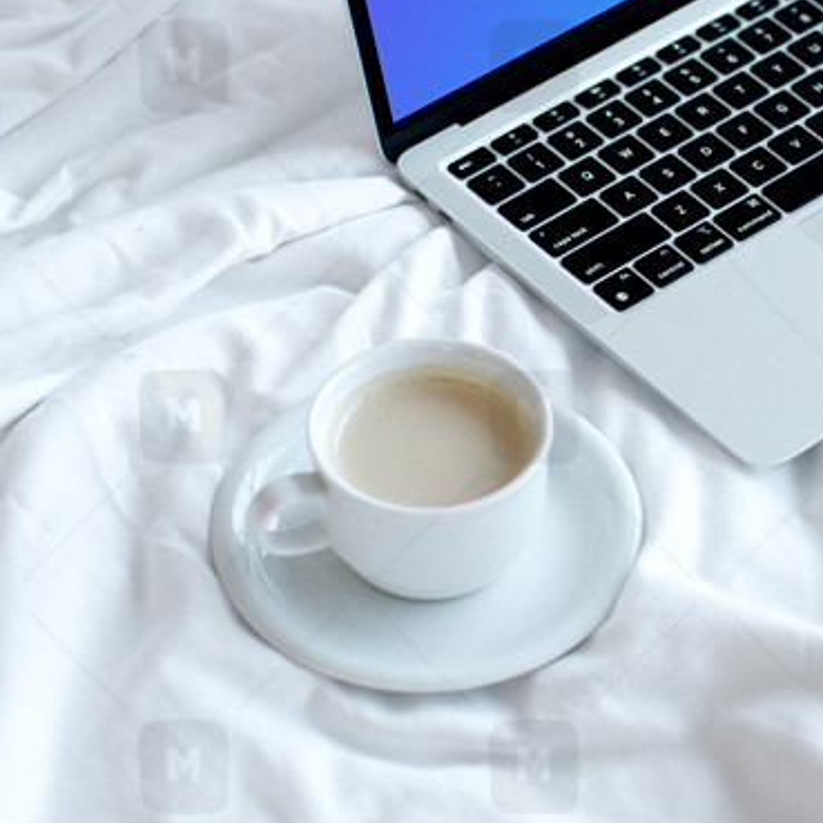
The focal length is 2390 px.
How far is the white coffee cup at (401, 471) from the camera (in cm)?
82.2
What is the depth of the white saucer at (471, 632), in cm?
81.9
